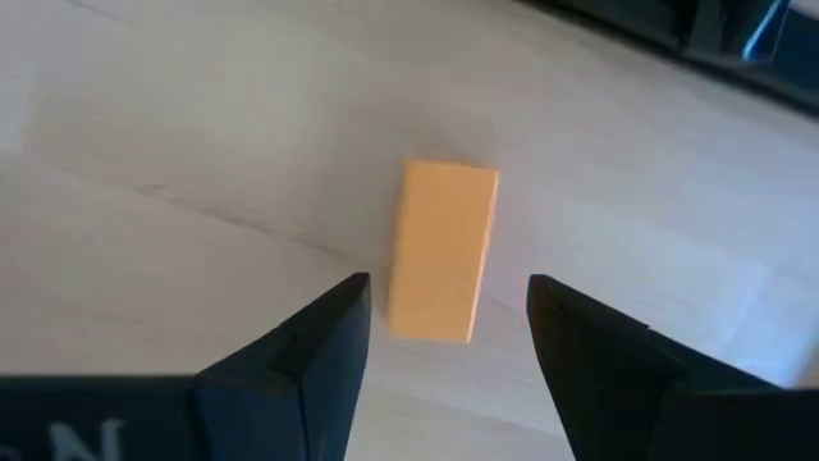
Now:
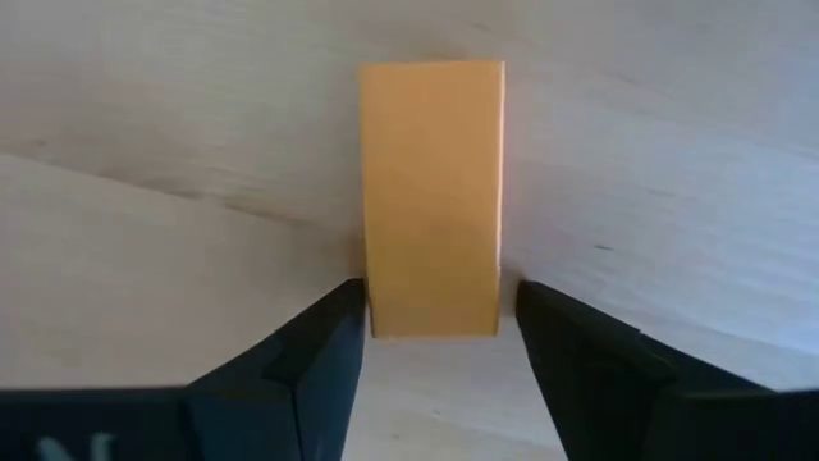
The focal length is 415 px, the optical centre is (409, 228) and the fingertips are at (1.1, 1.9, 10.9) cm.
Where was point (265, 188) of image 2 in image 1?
[323, 231]
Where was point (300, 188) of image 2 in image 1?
[347, 233]
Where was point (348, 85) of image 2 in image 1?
[391, 167]
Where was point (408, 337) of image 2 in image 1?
[414, 335]
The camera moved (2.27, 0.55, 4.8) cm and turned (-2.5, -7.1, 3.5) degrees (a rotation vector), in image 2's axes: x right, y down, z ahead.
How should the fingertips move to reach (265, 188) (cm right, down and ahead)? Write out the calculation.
In image 1: (323, 231)
Lens distortion: small
Without the rotation = (323, 231) rotated by (2.5, 7.1, -3.5) degrees = (375, 217)
Disparity in x = 375 − 265 = 110 px
Pixels from centre = 375 − 409 = -34 px
Depth = (focal length × move right − pixels from centre × move ahead) ÷ disparity = (415 × 2.27 − (-34) × 4.8) ÷ 110 = (942.05 − (-163.2)) ÷ 110 = 1105.25 ÷ 110 = 10.0 cm
Right of the camera = (x − centre x) × depth ÷ focal length = (265 − 409) × 10.0 ÷ 415 = -3.5 cm
Down from the camera = (y − centre y) × depth ÷ focal length = (188 − 228) × 10.0 ÷ 415 = -1.0 cm
Offset = (right, down, depth) − fingertips = (-3.5, -1.0, 10.0) − (1.1, 1.9, 10.9) = (-4.6, -2.9, -0.9) cm
Between the fingers? no
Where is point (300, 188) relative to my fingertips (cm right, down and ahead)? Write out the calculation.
In image 1: (347, 233)
Lens distortion: small
Without the rotation = (347, 233) rotated by (2.5, 7.1, -3.5) degrees = (399, 217)
Disparity in x = 399 − 300 = 99 px
Pixels from centre = 399 − 409 = -10 px
Depth = (focal length × move right − pixels from centre × move ahead) ÷ disparity = (415 × 2.27 − (-10) × 4.8) ÷ 99 = (942.05 − (-48)) ÷ 99 = 990.05 ÷ 99 = 10.0 cm
Right of the camera = (x − centre x) × depth ÷ focal length = (300 − 409) × 10.0 ÷ 415 = -2.6 cm
Down from the camera = (y − centre y) × depth ÷ focal length = (188 − 228) × 10.0 ÷ 415 = -1.0 cm
Offset = (right, down, depth) − fingertips = (-2.6, -1.0, 10.0) − (1.1, 1.9, 10.9) = (-3.7, -2.9, -0.9) cm
Between the fingers? no
